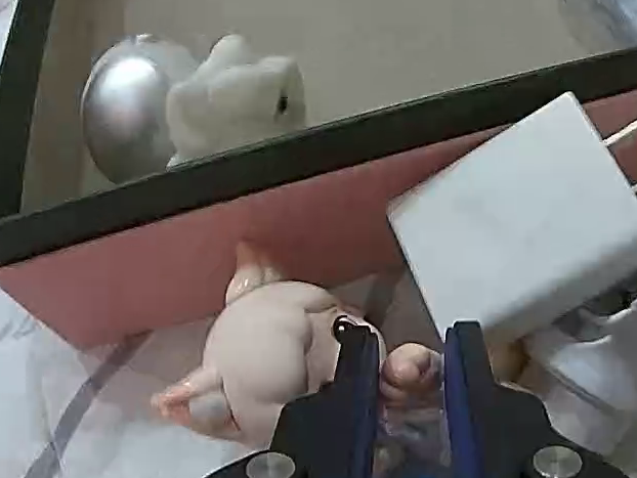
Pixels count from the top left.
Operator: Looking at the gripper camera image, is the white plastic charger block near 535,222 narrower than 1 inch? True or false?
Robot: False.
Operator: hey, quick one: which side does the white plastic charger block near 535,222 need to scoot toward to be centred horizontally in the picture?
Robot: Left.
